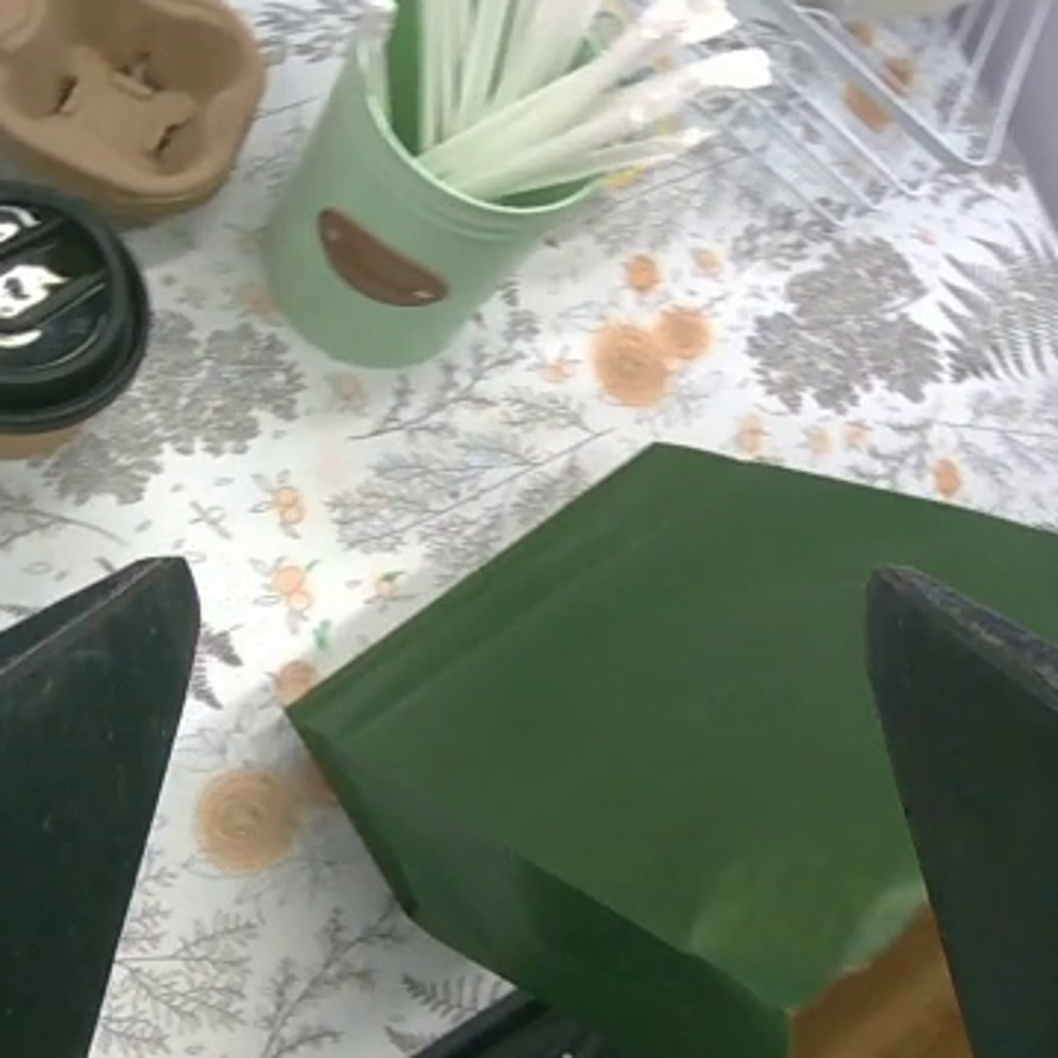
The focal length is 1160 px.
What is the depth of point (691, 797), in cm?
31.3
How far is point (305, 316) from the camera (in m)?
0.516
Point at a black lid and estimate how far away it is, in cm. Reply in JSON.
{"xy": [7, 302], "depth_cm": 37.6}
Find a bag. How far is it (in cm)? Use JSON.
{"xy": [608, 773], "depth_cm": 33.7}
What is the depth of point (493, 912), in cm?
36.7
